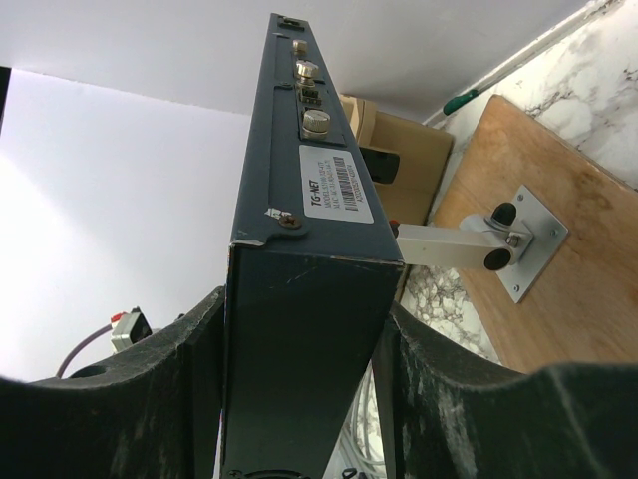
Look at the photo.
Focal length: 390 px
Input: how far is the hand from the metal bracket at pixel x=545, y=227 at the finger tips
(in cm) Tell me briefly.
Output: Around 35.4 cm to the metal bracket at pixel x=545, y=227.
